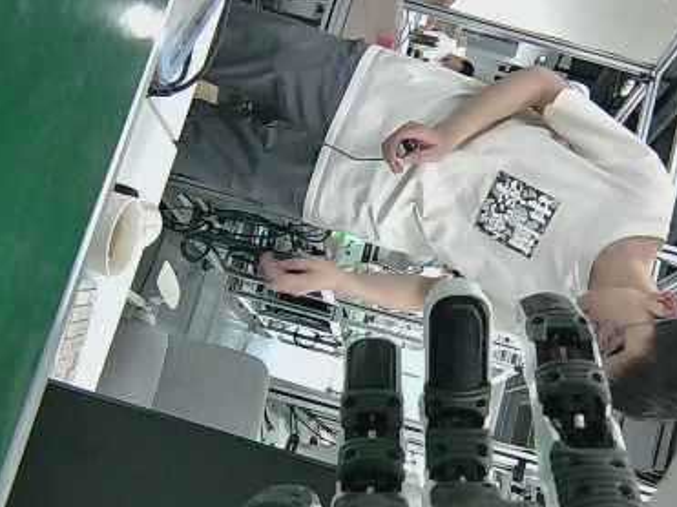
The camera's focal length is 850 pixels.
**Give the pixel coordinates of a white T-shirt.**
x=486, y=201

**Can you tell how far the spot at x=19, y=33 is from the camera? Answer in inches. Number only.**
8.1

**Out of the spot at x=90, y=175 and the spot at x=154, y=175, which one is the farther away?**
spot at x=154, y=175

